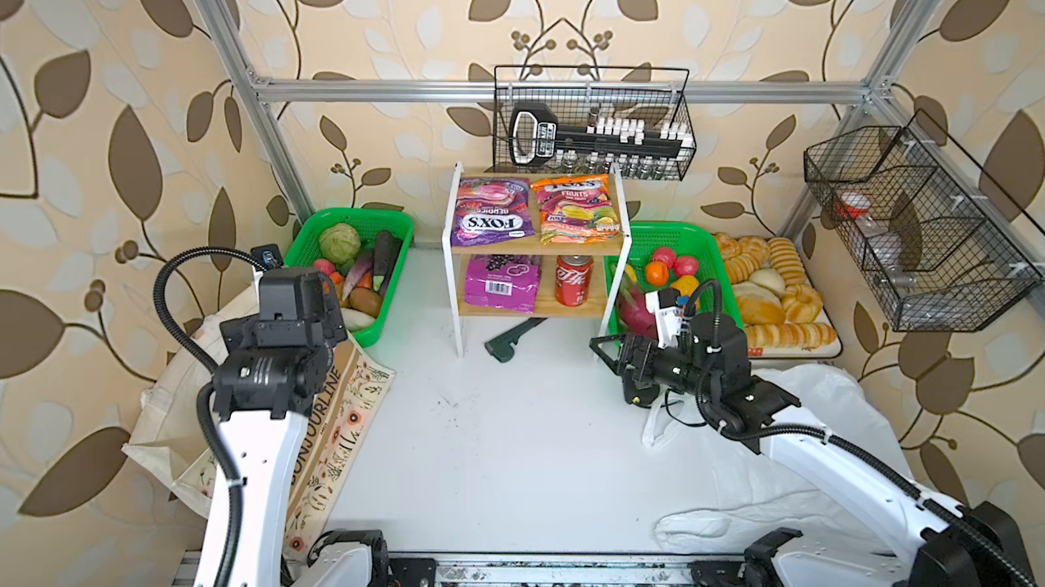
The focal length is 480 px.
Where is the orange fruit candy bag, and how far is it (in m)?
(571, 214), 0.770 m
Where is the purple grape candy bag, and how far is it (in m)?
(504, 282), 0.855 m
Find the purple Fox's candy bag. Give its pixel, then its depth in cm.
(481, 214), 77.8 cm
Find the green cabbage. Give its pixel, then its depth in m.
(340, 243), 1.122 m
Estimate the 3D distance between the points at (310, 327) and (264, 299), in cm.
5.4
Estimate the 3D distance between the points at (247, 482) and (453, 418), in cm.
54.4
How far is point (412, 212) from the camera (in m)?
1.182
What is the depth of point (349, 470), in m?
0.867
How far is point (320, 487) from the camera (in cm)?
83.3
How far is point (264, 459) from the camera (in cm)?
41.2
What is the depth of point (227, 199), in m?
0.892
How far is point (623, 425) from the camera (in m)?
0.923
